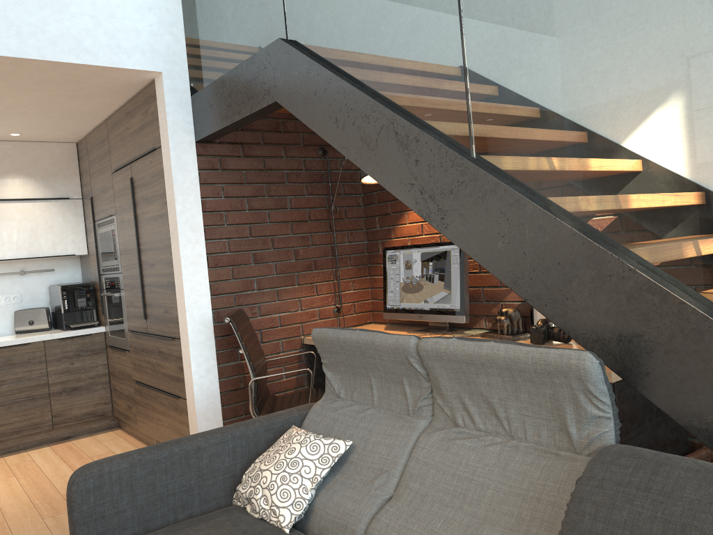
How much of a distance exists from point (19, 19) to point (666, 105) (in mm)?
3051

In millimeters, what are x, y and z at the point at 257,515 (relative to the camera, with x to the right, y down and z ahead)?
(-339, 848, 2110)

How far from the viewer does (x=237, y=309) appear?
377 centimetres

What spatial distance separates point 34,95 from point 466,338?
3.24m

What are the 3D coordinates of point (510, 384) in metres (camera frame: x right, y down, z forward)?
(0.43, 0.33, 1.74)

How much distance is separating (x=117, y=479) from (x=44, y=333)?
3.33 metres

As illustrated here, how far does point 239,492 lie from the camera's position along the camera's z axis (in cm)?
221

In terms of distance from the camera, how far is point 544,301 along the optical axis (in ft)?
5.82

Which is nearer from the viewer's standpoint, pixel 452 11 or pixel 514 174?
pixel 514 174

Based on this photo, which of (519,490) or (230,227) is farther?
(230,227)

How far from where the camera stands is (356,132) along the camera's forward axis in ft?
7.89

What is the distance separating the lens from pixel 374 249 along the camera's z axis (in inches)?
170

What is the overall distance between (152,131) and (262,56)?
1.15m

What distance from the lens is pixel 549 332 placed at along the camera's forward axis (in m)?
2.98

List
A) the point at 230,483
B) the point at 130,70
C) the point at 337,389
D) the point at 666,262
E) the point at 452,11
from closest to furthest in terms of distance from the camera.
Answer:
the point at 666,262
the point at 452,11
the point at 230,483
the point at 337,389
the point at 130,70

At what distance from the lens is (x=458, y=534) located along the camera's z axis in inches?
65.0

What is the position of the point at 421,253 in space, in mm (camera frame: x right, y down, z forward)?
(391, -82, 3709)

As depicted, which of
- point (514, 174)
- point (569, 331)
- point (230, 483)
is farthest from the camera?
point (230, 483)

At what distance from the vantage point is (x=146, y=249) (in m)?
4.03

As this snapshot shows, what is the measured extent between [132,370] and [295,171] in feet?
6.29

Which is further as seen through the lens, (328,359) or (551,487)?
(328,359)

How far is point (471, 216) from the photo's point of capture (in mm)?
1968

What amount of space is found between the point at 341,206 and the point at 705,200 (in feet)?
9.78
